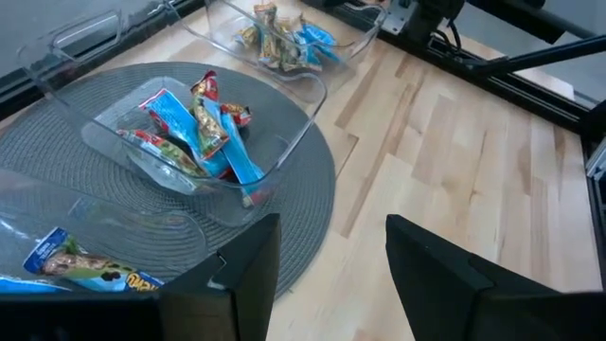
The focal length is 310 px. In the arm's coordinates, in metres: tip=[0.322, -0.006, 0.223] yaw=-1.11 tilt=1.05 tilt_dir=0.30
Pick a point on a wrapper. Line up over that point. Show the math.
Wrapper: at (58, 259)
Spot straight below the gripper: (253, 340)
Error right in the image ≈ -0.170 m
Error up in the image ≈ 0.047 m
Image right, in the arm's axes = (cos(yaw), sin(yaw)) = (cos(-1.11), sin(-1.11)) = (0.445, -0.896)
Image up, in the arm's axes = (-sin(yaw), cos(yaw)) = (0.896, 0.445)
Move = error right × image right + error up × image up = -0.170 × (0.445, -0.896) + 0.047 × (0.896, 0.445) = (-0.034, 0.173) m
Goal = tip + move = (0.322, -0.006) + (-0.034, 0.173) = (0.288, 0.167) m
Length of the move = √((-0.034)² + 0.173²) = 0.176 m
Lined up to begin with (within 0.02 m)? 0.176 ≥ 0.02, so no
